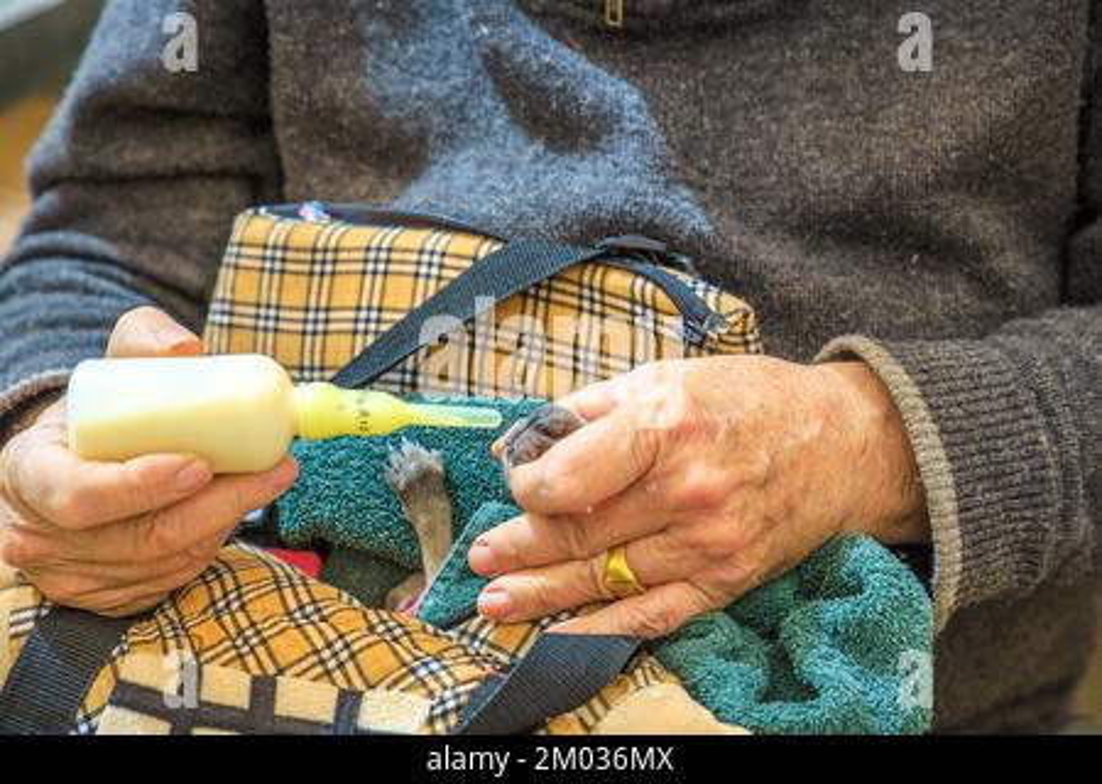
The depth at the black webbing strap at (464,302) is 886mm.
The distance of the plaid pouch at (495,351) from the black webbing strap at (464,302) is about 23mm.
